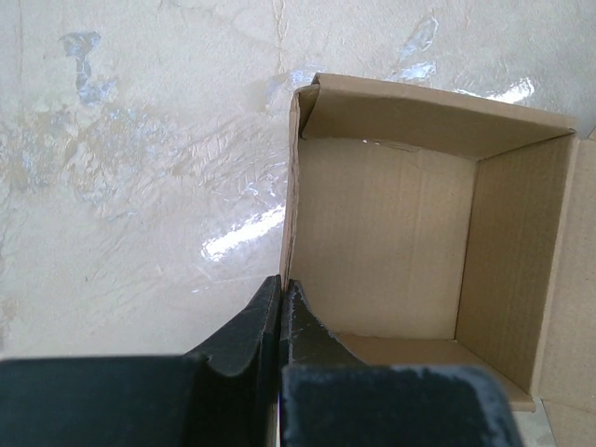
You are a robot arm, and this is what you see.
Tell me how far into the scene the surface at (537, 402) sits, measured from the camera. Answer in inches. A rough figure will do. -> About 6 inches.
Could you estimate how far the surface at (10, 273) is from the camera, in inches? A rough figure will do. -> About 11 inches.
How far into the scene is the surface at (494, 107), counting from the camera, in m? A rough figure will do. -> About 0.13 metres.
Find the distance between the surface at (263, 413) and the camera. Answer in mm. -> About 65 millimetres.
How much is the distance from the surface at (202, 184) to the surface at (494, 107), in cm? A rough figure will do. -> About 19 centimetres.
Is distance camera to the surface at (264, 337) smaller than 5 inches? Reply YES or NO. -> YES.
